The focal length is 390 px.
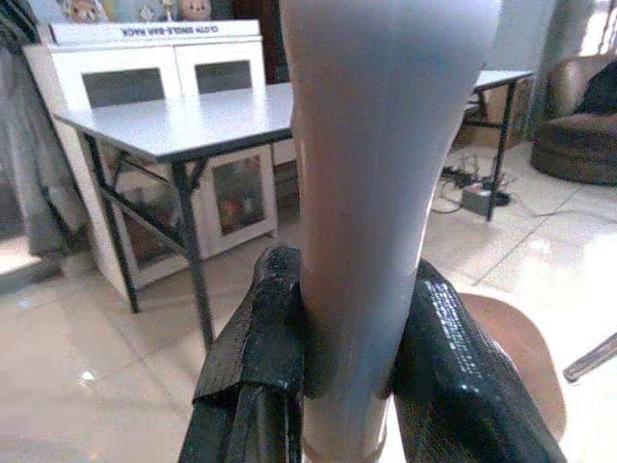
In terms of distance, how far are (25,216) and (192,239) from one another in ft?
2.775

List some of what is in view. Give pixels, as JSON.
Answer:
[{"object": "brown sofa", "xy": [578, 126]}, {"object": "pale broom handle", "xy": [381, 164]}]

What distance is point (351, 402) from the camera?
76 mm

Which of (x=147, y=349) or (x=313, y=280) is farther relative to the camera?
(x=147, y=349)

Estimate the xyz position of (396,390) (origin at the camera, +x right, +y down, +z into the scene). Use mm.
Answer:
(17, 31, 79)

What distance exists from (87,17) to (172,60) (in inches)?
12.16

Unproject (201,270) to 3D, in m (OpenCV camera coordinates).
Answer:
(-0.216, 0.075, 0.787)

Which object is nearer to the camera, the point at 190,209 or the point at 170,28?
the point at 190,209

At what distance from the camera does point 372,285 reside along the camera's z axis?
0.060m

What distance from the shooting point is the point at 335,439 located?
86 millimetres

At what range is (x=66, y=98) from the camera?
3.427 feet

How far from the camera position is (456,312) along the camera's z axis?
70 mm

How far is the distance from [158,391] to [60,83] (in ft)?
2.744

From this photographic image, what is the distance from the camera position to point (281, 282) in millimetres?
74

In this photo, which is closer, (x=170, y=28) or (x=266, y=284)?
(x=266, y=284)

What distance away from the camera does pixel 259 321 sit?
0.208 feet

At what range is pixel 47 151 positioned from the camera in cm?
123.2
